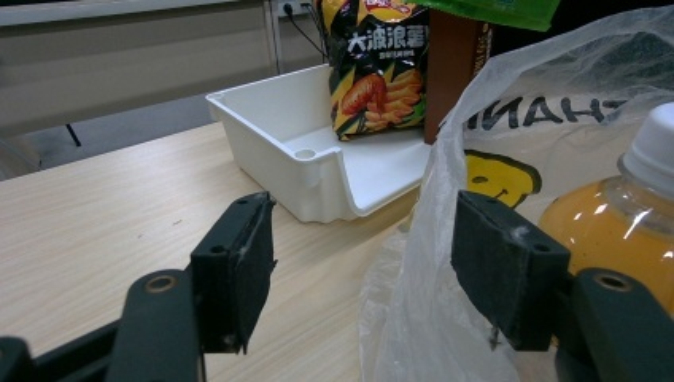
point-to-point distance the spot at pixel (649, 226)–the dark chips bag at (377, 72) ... 12.8 in
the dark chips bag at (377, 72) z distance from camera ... 15.2 in
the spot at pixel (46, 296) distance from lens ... 10.1 in
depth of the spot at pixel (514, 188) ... 10.0 in
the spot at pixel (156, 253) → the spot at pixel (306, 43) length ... 61.2 in
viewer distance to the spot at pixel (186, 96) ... 58.1 in
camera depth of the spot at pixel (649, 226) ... 3.9 in
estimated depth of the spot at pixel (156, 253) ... 11.4 in
